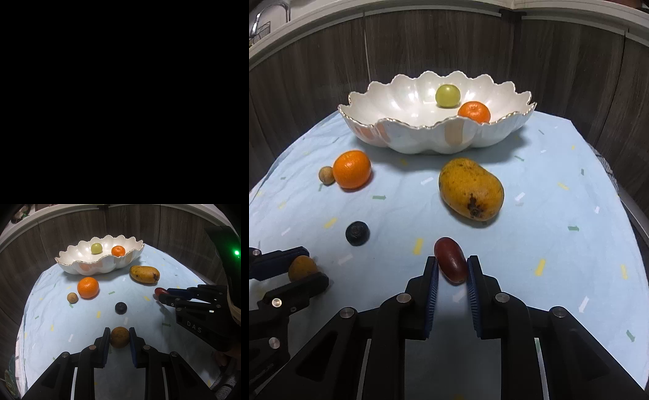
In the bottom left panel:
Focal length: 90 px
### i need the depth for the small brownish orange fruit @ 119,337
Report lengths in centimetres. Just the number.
10.2

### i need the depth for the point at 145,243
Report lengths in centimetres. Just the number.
42.8

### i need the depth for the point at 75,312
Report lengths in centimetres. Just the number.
16.1

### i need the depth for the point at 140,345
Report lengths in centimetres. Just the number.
8.2

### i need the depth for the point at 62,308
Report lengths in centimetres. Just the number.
16.8

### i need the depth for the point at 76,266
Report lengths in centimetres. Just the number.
16.5

